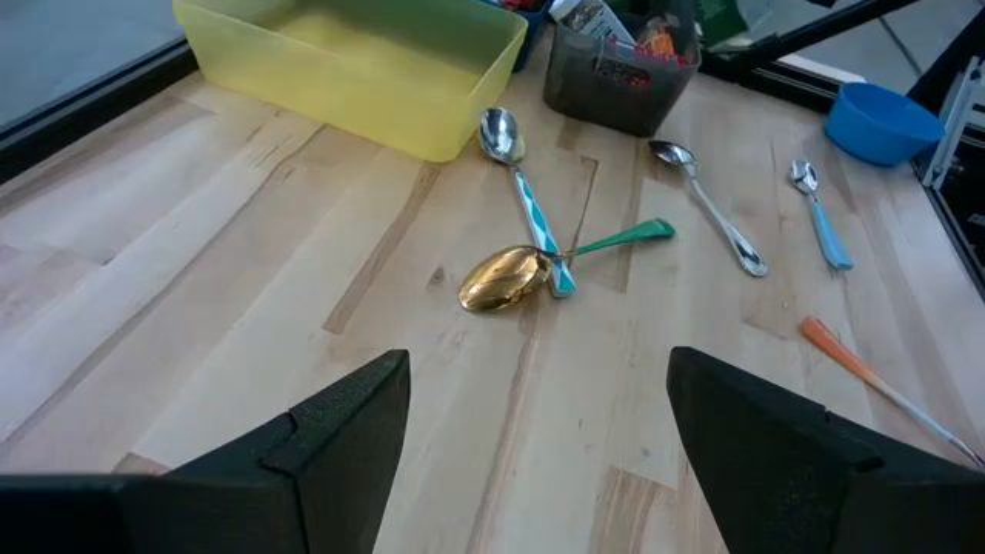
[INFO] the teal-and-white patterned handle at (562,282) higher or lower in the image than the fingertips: higher
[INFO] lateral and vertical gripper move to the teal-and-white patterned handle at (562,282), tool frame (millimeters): 33 right, 60 down
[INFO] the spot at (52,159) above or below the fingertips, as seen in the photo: above
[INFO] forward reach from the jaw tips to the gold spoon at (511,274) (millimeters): 209
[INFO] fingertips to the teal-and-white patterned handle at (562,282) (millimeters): 231
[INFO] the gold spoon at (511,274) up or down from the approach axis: down
